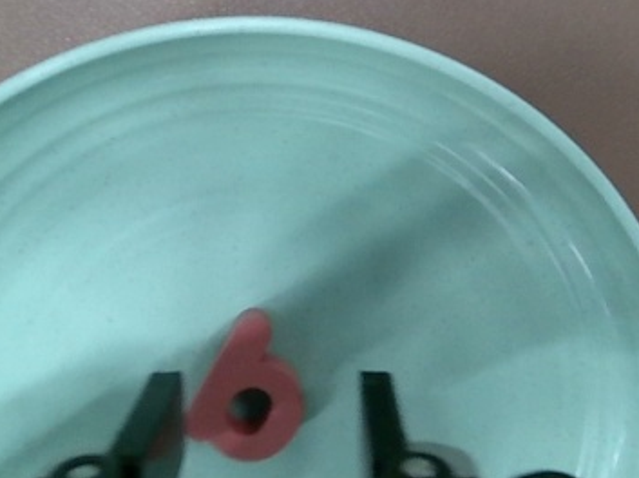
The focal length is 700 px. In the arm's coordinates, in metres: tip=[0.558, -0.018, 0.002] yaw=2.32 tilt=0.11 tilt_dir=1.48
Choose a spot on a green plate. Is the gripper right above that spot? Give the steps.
Green plate: at (0, 192)
Going straight down, the gripper lands at: (269, 411)
Offset right in the image ~ -0.056 m
Offset up in the image ~ 0.054 m
Image right, in the arm's axes = (cos(yaw), sin(yaw)) = (cos(2.32), sin(2.32)) = (-0.681, 0.732)
Image up, in the arm's axes = (-sin(yaw), cos(yaw)) = (-0.732, -0.681)
Move = offset right * image right + offset up * image up = -0.056 * (-0.681, 0.732) + 0.054 * (-0.732, -0.681) = (-0.001, -0.078) m
New position = tip + move = (0.558, -0.018) + (-0.001, -0.078) = (0.557, -0.096) m
Distance to move = sqrt((-0.001)**2 + (-0.078)**2) = 0.078 m
Lined up (within 0.02 m)? 0.078 >= 0.02, so no
